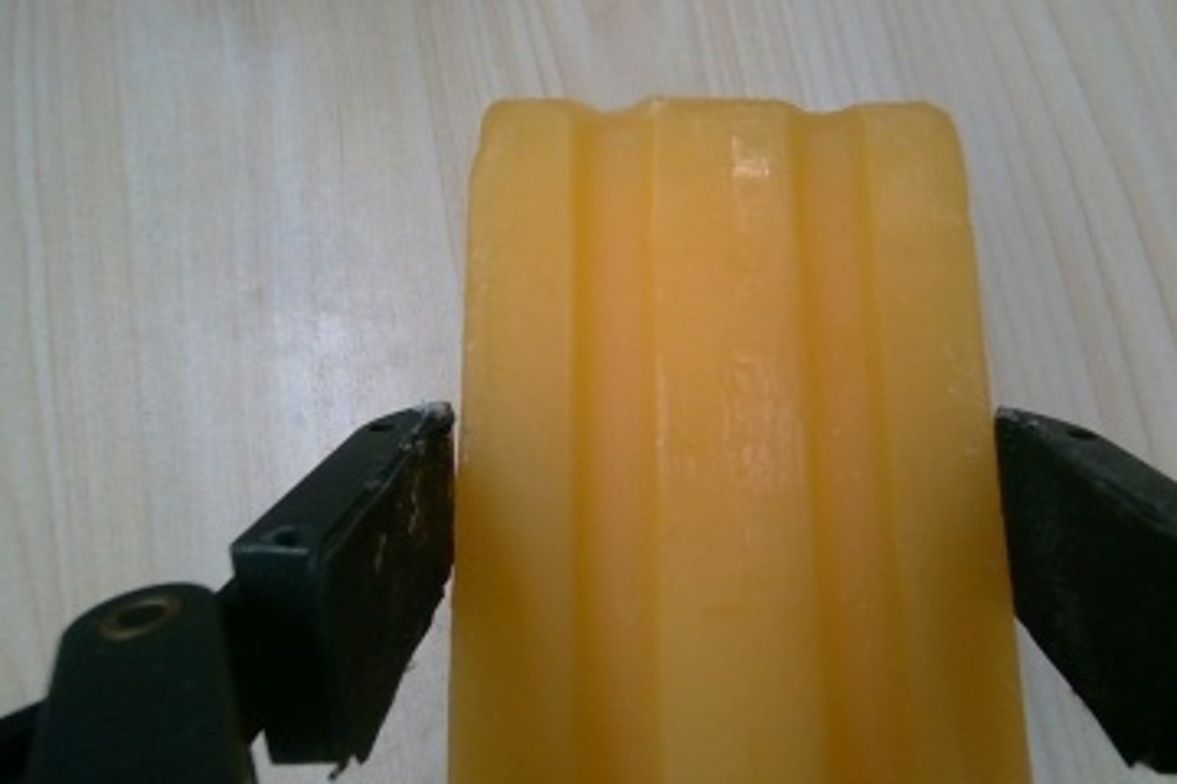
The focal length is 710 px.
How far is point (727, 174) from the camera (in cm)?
8.7
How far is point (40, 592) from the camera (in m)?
0.168
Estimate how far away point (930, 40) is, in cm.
19.9
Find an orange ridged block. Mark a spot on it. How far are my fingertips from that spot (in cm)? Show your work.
Where the fingertips would meet: at (702, 433), depth ≈ 11.2 cm
Orange ridged block: at (737, 605), depth ≈ 7.7 cm
Ahead = object depth − fingertip depth = 7.7 − 11.2 = -3.5 cm
Right of the fingertips ≈ 0.1 cm
Down from the fingertips ≈ 1.7 cm
Straight-line distance = √(ahead² + right² + down²) = √((-3.5)² + 0.1² + 1.7²) = 3.9 cm
